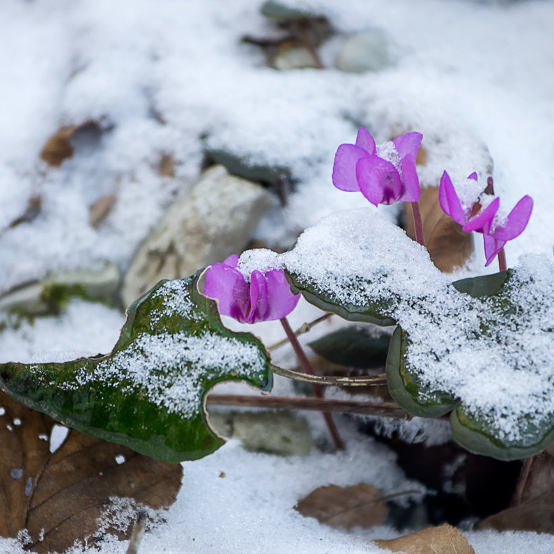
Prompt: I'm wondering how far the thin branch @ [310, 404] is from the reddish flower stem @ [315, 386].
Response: about 0.006m

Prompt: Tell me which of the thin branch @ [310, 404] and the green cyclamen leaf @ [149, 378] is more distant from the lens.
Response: the thin branch

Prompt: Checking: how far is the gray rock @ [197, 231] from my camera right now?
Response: about 0.256m

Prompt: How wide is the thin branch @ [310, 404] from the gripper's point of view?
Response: about 0.003m

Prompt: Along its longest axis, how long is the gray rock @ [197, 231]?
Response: about 0.056m

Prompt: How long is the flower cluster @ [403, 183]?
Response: about 0.045m

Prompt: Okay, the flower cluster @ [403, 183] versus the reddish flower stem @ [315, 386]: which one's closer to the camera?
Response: the flower cluster

